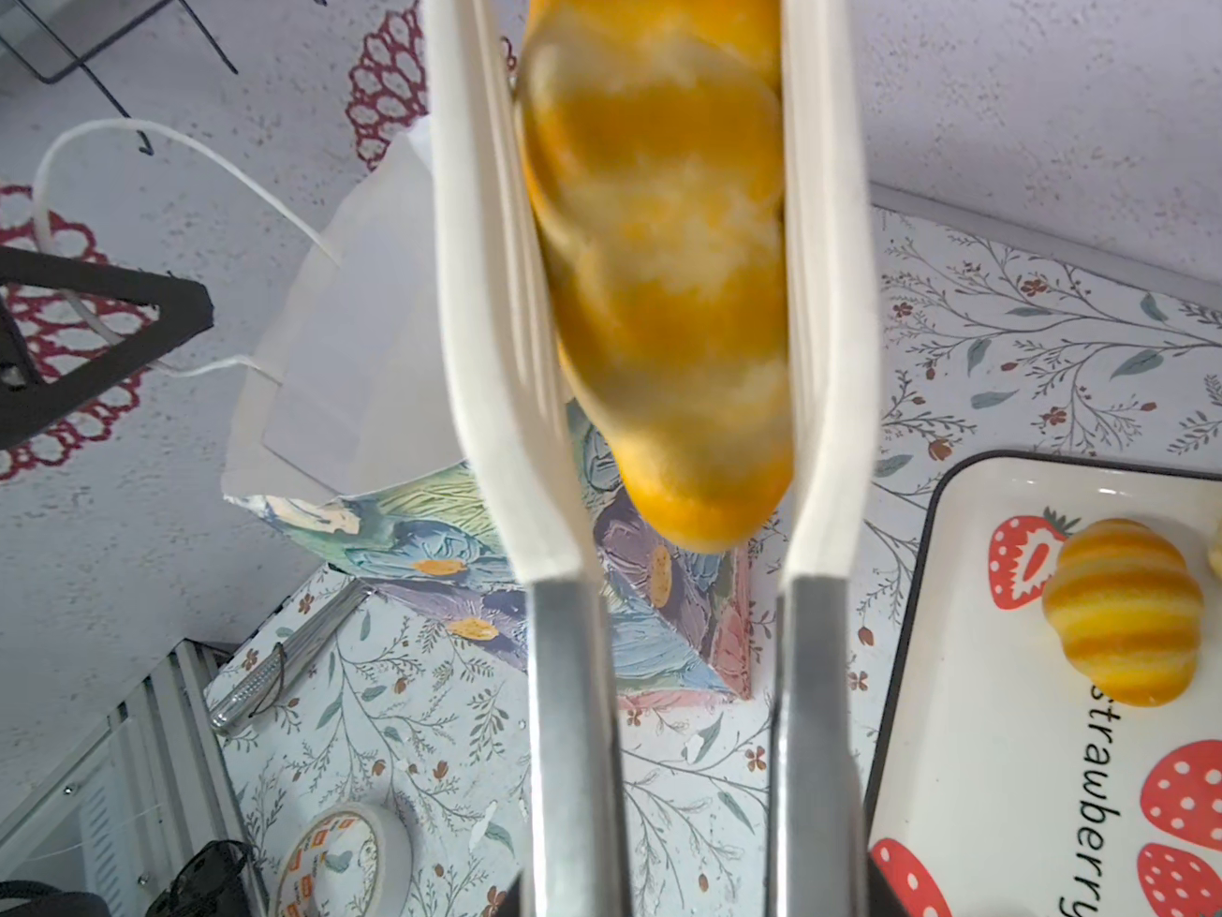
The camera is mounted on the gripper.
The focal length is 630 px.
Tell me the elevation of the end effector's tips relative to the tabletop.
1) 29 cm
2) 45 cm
1
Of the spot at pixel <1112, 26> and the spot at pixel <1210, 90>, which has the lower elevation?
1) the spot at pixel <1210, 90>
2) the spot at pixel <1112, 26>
1
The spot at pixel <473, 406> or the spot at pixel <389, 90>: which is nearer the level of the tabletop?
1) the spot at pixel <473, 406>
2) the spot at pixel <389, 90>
2
